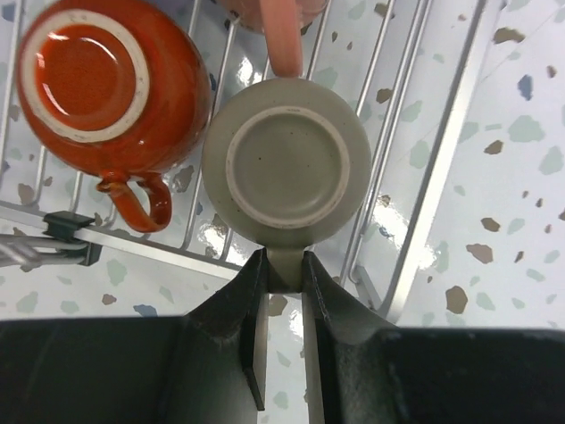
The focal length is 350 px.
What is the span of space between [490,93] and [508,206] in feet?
0.254

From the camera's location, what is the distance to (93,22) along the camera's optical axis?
13.6 cm

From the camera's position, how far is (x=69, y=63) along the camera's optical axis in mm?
139

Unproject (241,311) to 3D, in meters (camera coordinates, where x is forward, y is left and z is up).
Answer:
(0.083, 0.010, -0.024)

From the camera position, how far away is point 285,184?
0.383 ft

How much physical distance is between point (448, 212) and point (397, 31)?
4.92 inches

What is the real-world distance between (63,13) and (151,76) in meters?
0.040

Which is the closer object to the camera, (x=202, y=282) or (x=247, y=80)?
(x=247, y=80)

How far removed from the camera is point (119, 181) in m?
0.156

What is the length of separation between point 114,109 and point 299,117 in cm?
7.8

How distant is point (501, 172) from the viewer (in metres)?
0.234

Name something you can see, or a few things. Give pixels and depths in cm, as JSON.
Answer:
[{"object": "beige cup", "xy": [286, 160], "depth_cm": 11.5}, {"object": "orange-red cup", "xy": [108, 82], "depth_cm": 13.9}]

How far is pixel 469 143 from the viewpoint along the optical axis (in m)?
0.233

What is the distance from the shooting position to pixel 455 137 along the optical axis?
142 mm

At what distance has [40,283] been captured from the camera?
0.864ft

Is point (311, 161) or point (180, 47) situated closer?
point (311, 161)

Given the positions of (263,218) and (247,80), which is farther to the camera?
(247,80)

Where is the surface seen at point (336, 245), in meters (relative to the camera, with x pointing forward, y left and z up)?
(0.247, -0.038, -0.023)
